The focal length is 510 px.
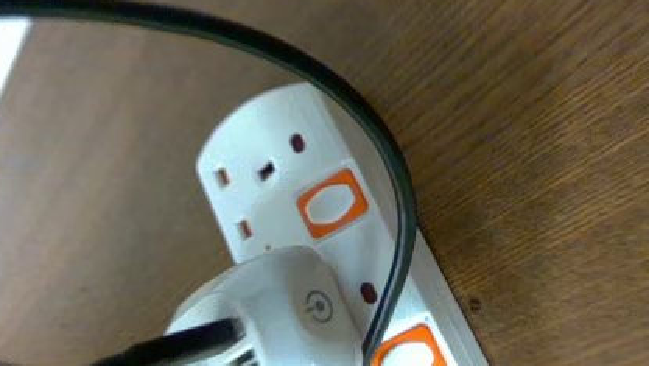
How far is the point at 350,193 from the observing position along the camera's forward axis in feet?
0.526

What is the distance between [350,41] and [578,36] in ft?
0.266

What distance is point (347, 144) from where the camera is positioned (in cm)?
16.4

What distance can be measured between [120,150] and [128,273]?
0.071 m

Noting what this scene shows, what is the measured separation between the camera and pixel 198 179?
0.834 ft

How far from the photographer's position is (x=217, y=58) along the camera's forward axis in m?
0.241

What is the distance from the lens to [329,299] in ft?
0.466

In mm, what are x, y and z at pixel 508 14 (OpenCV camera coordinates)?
(55, -50, 148)

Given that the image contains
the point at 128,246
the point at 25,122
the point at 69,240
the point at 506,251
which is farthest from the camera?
the point at 25,122

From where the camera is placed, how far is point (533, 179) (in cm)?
14.4

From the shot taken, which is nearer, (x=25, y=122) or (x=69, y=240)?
(x=69, y=240)

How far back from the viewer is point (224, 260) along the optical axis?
0.799 ft

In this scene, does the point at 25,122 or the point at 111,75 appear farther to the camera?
the point at 25,122

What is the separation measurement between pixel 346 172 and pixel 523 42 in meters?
0.066

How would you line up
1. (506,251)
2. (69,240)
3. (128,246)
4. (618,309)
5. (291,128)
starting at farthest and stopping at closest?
(69,240) → (128,246) → (291,128) → (506,251) → (618,309)

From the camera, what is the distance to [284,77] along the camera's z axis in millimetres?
212

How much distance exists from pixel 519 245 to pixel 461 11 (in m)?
0.075

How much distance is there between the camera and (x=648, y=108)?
12.3 cm

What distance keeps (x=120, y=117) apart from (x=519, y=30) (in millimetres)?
230

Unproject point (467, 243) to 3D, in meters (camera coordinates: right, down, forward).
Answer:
(0.046, 0.020, 0.159)

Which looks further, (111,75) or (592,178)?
(111,75)

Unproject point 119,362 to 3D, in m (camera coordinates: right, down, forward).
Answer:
(-0.048, 0.043, 0.124)
